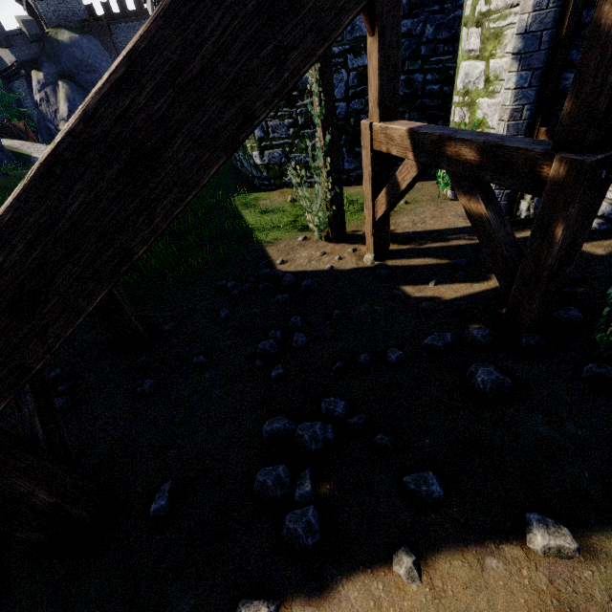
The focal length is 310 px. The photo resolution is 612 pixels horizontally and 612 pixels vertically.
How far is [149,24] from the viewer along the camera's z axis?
3.69 feet

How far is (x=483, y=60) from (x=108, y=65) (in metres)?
48.1

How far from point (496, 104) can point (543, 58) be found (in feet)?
4.40

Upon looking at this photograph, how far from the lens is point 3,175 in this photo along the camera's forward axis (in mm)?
12891

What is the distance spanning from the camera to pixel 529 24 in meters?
4.76

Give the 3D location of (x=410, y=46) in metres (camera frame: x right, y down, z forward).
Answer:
(3.05, -7.56, 8.91)

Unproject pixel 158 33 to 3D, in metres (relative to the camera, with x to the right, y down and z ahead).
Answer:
(-0.55, -1.02, 1.14)

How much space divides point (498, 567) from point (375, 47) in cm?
555

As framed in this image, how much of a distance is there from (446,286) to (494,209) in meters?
1.76

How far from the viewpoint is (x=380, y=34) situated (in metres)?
4.06

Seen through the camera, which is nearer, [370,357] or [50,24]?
[370,357]

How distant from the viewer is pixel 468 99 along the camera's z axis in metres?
6.82

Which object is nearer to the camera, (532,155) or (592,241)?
(532,155)

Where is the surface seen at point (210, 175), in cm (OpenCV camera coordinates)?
(-46, -63, 147)

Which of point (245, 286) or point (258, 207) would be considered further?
point (258, 207)

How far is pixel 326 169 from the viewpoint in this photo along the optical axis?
6129mm

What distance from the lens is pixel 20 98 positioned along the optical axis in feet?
140

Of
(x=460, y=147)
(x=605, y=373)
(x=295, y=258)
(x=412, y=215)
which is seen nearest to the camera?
(x=605, y=373)

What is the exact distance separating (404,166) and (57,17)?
53.7 m

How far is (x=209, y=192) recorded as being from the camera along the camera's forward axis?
12273 millimetres

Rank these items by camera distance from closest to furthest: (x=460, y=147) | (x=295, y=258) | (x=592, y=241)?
(x=460, y=147) < (x=592, y=241) < (x=295, y=258)

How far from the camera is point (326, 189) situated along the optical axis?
6441 millimetres

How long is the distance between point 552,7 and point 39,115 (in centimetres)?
5105
